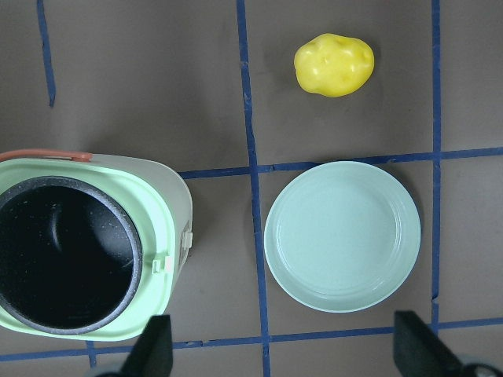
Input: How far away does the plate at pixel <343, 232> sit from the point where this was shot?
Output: 48.2 cm
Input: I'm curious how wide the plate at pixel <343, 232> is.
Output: 20.4 cm
